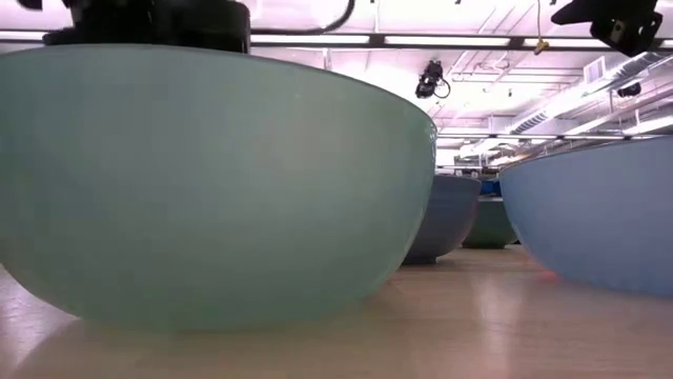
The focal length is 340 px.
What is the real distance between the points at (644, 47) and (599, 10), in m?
0.085
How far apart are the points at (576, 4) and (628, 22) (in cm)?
5.7
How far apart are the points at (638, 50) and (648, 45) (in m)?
0.011
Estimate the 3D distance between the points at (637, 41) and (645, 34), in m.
0.008
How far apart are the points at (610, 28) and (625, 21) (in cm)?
4.9
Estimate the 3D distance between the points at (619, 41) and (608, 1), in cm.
7.5
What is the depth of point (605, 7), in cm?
28.6
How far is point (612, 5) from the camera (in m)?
0.285
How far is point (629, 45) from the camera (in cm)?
33.6
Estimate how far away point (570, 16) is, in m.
0.290
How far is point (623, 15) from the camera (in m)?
0.292
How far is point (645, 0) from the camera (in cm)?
28.1
